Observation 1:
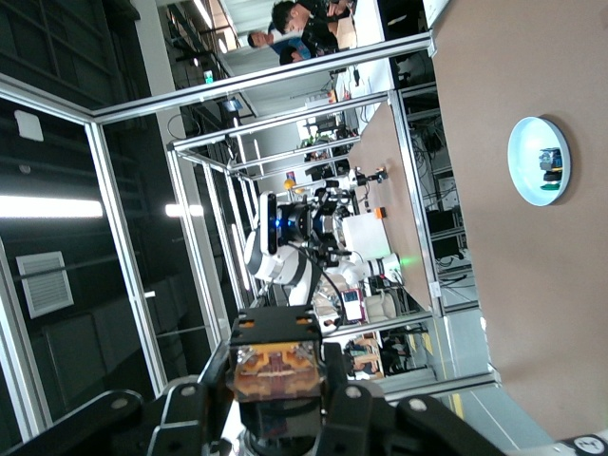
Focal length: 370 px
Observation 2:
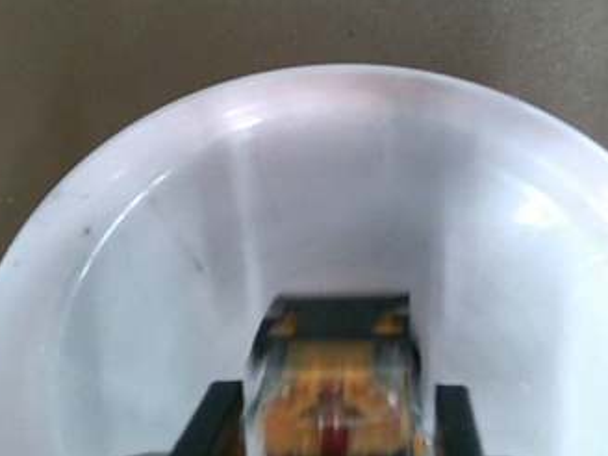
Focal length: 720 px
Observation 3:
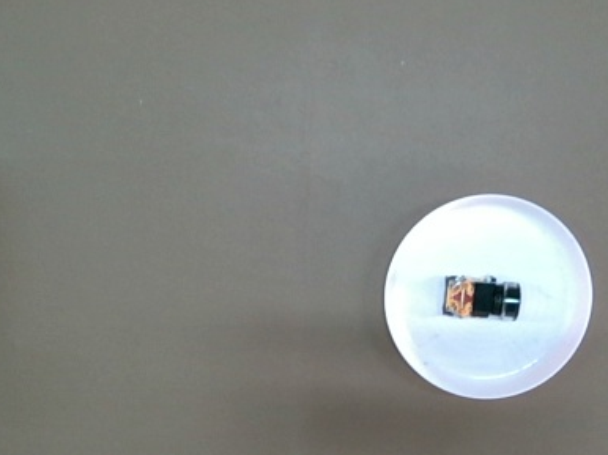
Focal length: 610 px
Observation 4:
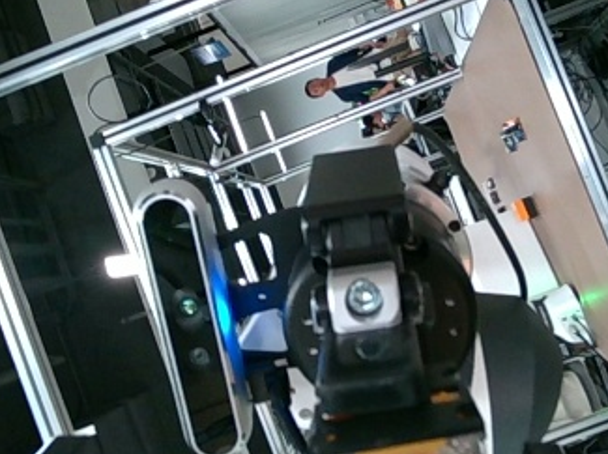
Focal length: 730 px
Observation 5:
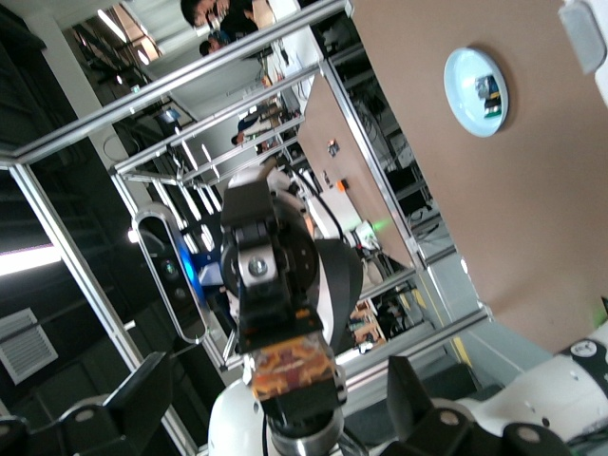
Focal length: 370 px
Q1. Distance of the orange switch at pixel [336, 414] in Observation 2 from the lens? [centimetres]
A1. roughly 14.9 centimeters

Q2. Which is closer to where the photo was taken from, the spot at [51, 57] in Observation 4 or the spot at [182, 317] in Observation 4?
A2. the spot at [182, 317] in Observation 4

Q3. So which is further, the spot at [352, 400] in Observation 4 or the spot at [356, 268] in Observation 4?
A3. the spot at [356, 268] in Observation 4

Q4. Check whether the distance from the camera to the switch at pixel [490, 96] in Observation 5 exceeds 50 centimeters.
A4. yep

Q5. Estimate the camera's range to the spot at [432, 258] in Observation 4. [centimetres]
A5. roughly 25.3 centimeters

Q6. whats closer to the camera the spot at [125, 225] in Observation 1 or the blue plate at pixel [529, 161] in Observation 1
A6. the blue plate at pixel [529, 161] in Observation 1

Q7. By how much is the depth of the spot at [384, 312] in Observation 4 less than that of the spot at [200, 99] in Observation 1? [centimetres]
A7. 108.6 centimeters

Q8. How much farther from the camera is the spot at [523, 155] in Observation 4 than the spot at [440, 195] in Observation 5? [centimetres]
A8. 130.9 centimeters

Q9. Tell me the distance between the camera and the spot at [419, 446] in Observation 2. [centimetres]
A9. roughly 15.2 centimeters

